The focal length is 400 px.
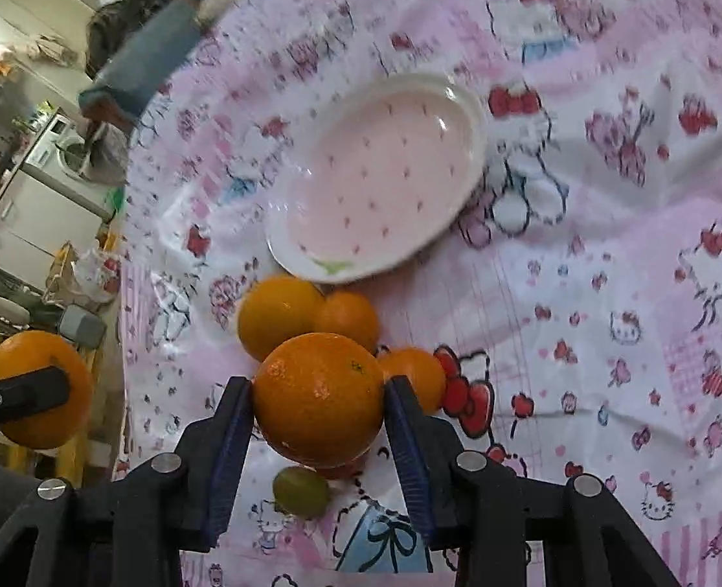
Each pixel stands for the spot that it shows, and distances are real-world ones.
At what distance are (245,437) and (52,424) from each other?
11.3 cm

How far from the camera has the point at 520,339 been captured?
0.19m

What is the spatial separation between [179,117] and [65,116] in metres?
2.69

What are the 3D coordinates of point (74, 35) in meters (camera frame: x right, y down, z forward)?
(-2.229, -2.089, 2.077)

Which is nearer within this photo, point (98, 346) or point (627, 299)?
point (627, 299)

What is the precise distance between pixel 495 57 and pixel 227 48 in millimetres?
465

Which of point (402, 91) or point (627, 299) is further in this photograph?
point (402, 91)

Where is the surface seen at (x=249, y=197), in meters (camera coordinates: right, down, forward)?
(-0.109, -0.095, 0.378)

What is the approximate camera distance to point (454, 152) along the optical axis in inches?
10.89

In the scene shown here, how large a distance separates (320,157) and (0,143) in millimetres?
3226

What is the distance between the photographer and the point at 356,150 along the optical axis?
0.35m

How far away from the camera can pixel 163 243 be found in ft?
1.38

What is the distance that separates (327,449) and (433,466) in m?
0.04

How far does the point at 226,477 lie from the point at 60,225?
2.75 meters

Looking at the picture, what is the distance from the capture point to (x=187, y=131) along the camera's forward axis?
515 mm

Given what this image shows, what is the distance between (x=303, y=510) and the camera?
20.0 cm

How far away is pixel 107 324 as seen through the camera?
66.16 inches

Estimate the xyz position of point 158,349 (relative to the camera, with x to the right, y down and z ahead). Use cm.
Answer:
(-19.0, 5.4, 34.2)

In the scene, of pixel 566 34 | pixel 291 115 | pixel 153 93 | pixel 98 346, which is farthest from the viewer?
pixel 98 346

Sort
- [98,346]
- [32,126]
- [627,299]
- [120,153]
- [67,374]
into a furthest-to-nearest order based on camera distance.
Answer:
[32,126] → [98,346] → [120,153] → [627,299] → [67,374]

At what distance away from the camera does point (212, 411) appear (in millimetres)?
288

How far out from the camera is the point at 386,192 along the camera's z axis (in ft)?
1.01

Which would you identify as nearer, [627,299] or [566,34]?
[627,299]
